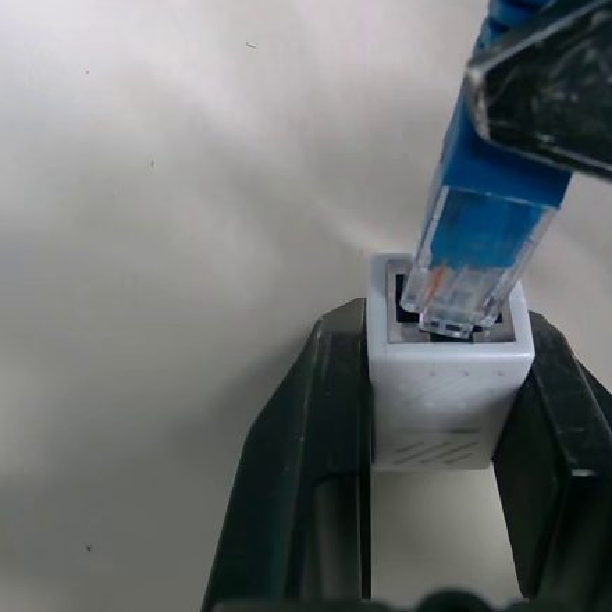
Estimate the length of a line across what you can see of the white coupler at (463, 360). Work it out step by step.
Actual span ≈ 2.1 cm
Edges: (369, 363), (533, 359)
Span in the image = √((533 - 369)² + (363 - 359)²) = 164 px
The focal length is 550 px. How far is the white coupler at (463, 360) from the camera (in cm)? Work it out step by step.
Depth = focal length × actual span / span in the image = 550 × 2.1 / 164 = 7.0 cm
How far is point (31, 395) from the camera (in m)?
0.090
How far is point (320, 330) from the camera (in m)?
0.080
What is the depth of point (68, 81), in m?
0.107
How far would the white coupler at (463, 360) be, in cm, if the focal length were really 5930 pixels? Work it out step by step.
Depth = focal length × actual span / span in the image = 5930 × 2.1 / 164 = 75.9 cm
